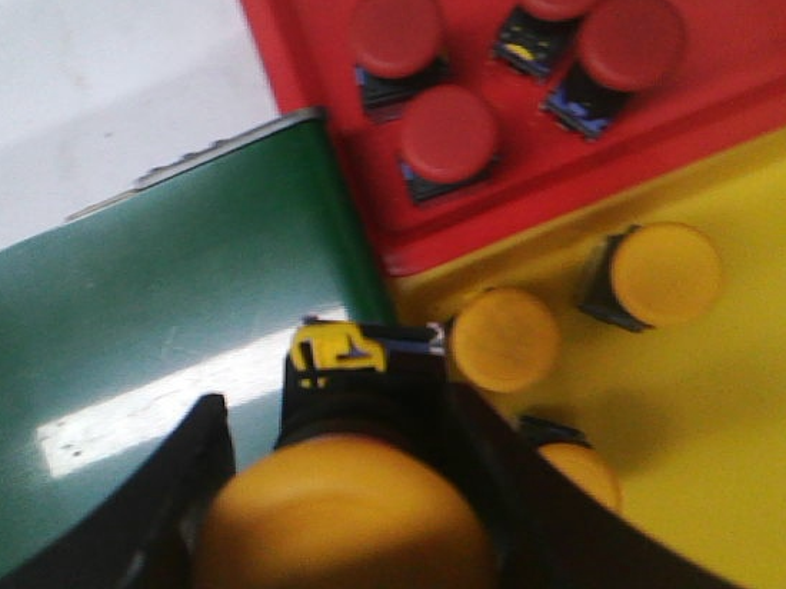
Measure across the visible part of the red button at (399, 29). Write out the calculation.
Real size ≈ 3.5 cm
Edges: (350, 38), (441, 22)
Size in the image = √((441 - 350)² + (38 - 22)²) = 92 px
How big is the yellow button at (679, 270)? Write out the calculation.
Real size ≈ 3.7 cm
Edges: (612, 284), (720, 262)
Size in the image = √((720 - 612)² + (284 - 262)²) = 110 px
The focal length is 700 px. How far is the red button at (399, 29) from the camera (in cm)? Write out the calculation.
Distance = focal length × real size / size in the image = 700 × 3.5 / 92 = 26.6 cm
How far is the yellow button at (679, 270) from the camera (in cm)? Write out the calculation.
Distance = focal length × real size / size in the image = 700 × 3.7 / 110 = 23.5 cm
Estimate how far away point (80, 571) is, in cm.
6.8
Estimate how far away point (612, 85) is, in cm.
25.7
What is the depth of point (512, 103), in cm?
32.9
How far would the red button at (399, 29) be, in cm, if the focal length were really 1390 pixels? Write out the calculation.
Distance = focal length × real size / size in the image = 1390 × 3.5 / 92 = 52.9 cm
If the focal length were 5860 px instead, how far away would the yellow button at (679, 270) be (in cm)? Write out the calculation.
Distance = focal length × real size / size in the image = 5860 × 3.7 / 110 = 197.1 cm
